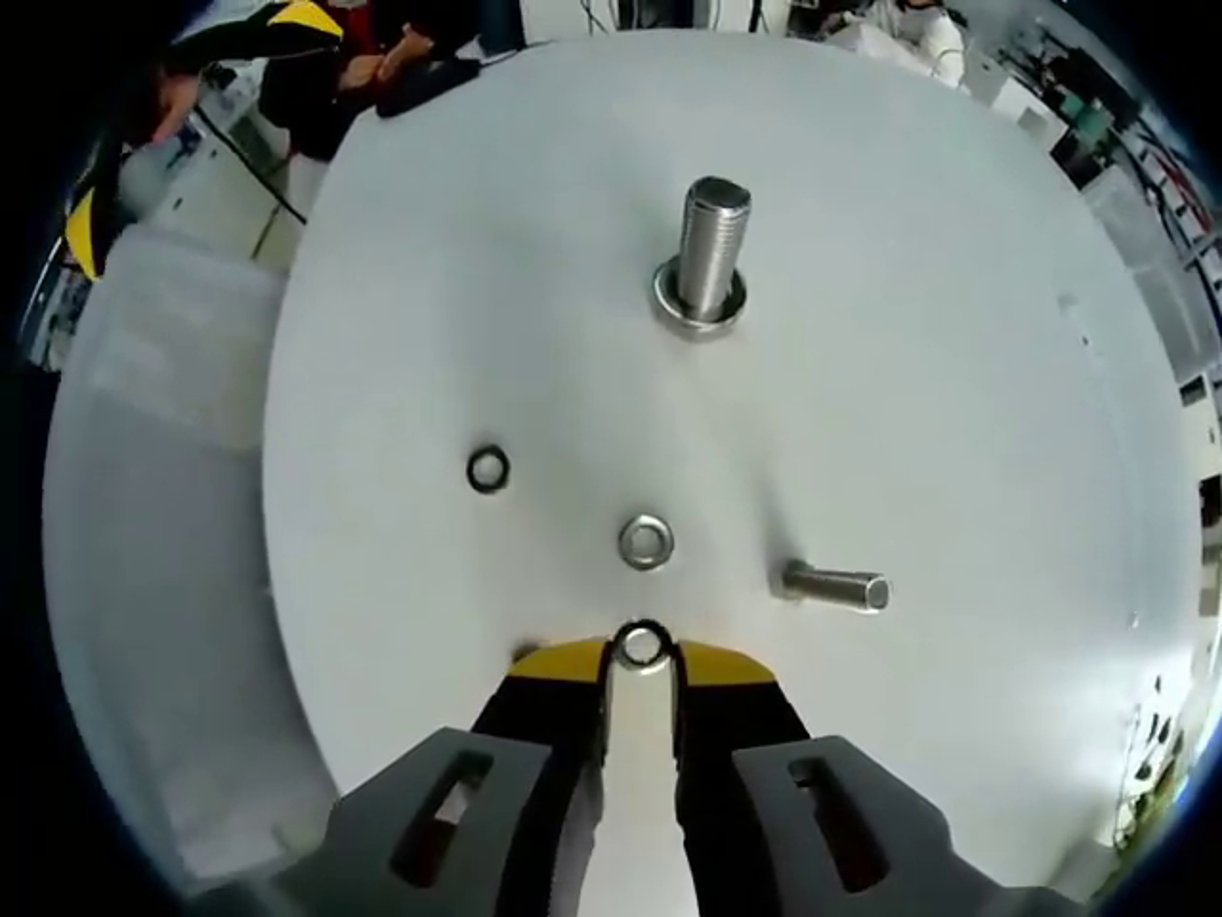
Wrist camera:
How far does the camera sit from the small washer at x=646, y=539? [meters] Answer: 0.140 m
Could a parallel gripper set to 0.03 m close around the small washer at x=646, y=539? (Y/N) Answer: Y
